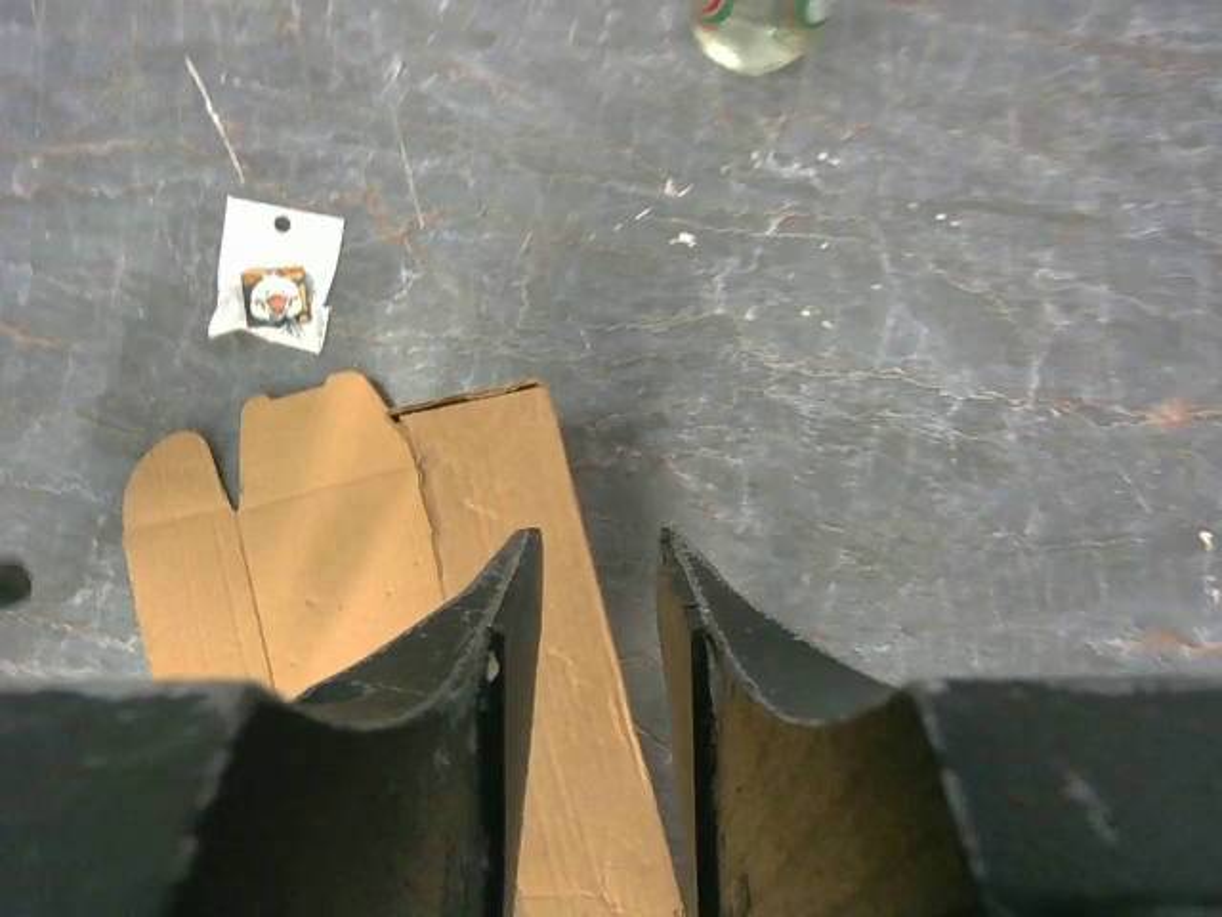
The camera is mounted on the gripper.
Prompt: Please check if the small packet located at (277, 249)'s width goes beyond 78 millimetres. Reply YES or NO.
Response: NO.

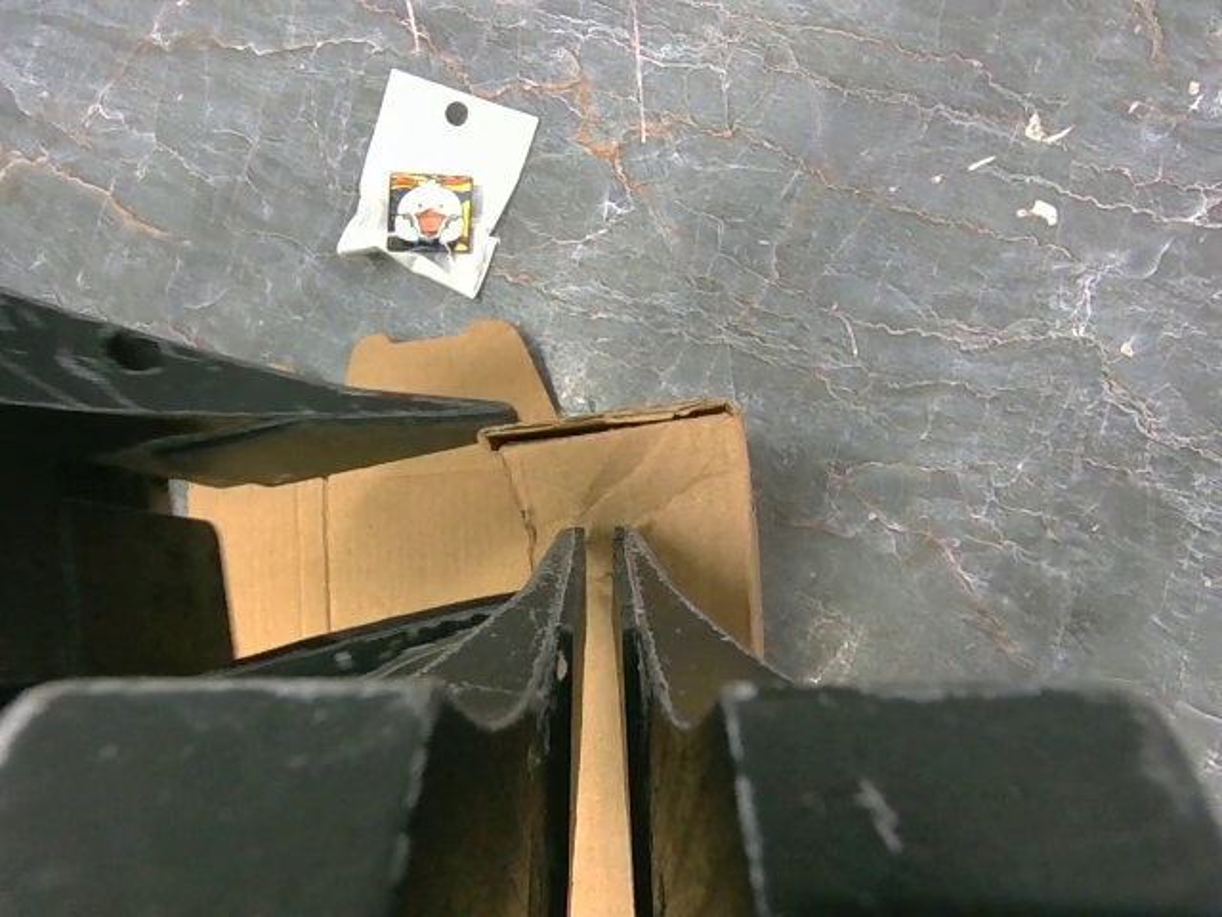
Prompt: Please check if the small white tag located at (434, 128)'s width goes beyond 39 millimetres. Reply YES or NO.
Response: YES.

